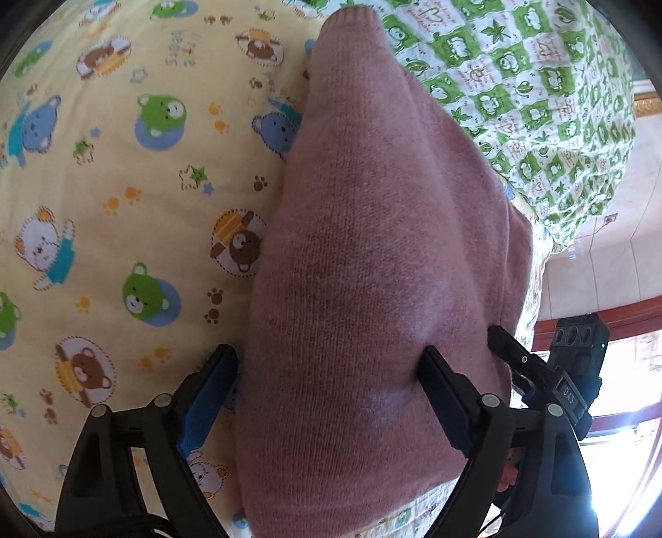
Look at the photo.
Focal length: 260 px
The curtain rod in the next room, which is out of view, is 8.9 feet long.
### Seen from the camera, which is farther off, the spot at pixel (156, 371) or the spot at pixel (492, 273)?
the spot at pixel (492, 273)

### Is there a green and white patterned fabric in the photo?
Yes, there is

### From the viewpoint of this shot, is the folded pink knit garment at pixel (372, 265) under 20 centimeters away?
yes

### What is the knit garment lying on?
A yellow sheet with cartoon bears

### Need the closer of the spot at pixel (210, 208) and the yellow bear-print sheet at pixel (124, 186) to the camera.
the yellow bear-print sheet at pixel (124, 186)

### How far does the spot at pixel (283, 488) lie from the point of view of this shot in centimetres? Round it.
7 centimeters

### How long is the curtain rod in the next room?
The curtain rod is 8.9 feet long.

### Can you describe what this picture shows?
A folded pink knit garment lies on a yellow bear-print sheet, with black gripper jaws in front and a green and white patterned fabric behind.

